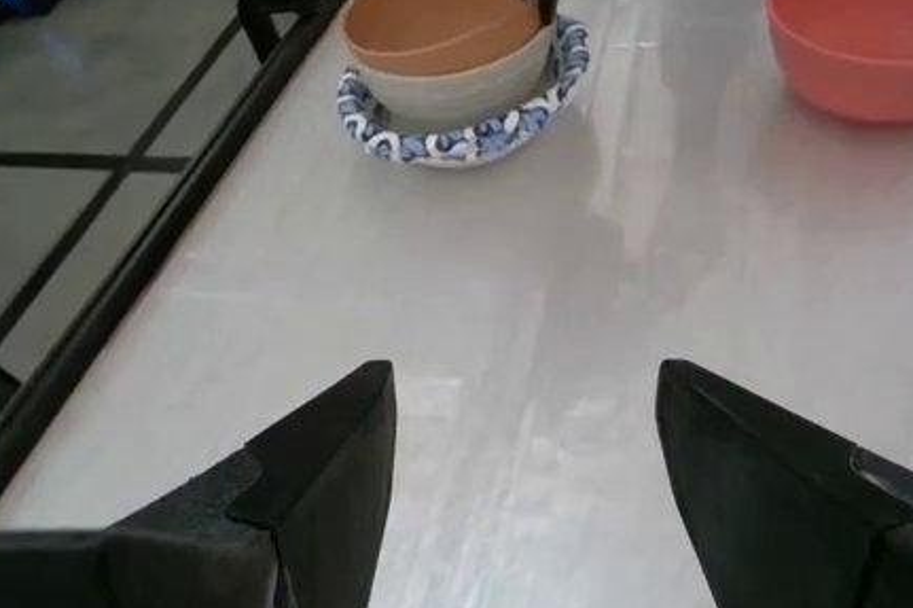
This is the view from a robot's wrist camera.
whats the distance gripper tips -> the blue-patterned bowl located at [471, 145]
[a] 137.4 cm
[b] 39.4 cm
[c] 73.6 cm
[b] 39.4 cm
